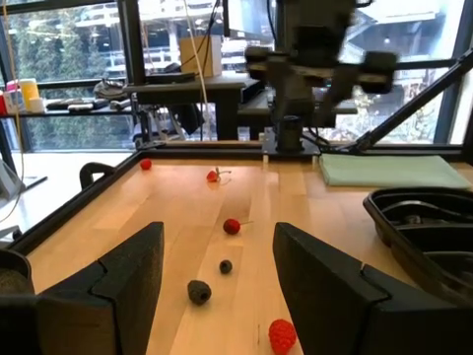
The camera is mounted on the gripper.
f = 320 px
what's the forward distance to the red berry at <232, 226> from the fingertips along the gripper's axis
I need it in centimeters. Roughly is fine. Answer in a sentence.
To be level with the red berry at <232, 226>, the gripper must still advance 33 centimeters.
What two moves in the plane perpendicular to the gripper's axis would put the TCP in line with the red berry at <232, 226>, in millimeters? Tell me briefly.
It's 48 millimeters to the right and 171 millimeters down.
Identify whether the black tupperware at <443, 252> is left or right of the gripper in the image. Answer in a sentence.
Relative to the end effector, the black tupperware at <443, 252> falls on the right.
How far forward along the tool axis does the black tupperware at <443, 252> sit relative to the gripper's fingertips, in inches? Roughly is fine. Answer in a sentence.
The along-axis distance from the fingertips to the black tupperware at <443, 252> works out to 9 inches.
